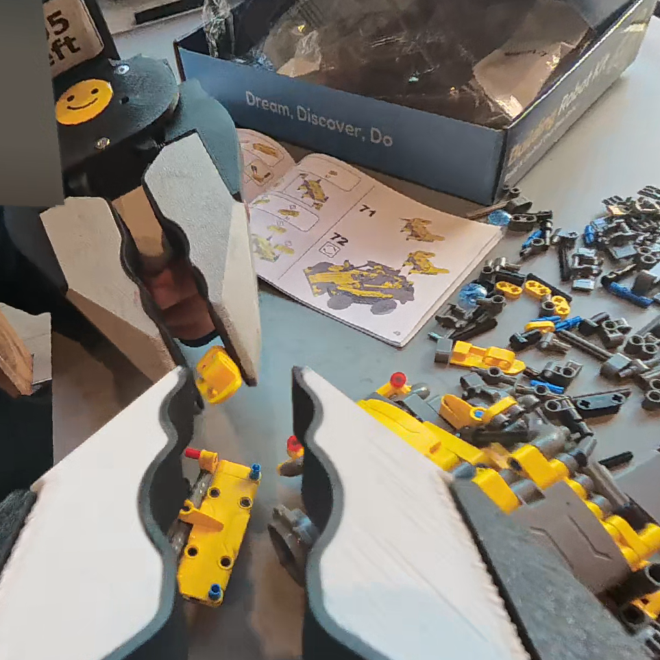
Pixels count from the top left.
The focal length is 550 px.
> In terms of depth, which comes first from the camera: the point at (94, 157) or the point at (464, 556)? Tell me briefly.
Closer: the point at (464, 556)
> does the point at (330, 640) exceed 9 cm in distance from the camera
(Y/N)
N
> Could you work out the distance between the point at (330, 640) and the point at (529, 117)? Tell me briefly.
approx 40.2 cm
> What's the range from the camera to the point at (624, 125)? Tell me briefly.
Approximately 49.9 cm.
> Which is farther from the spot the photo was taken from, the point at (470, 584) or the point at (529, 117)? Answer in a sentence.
The point at (529, 117), it's more distant.
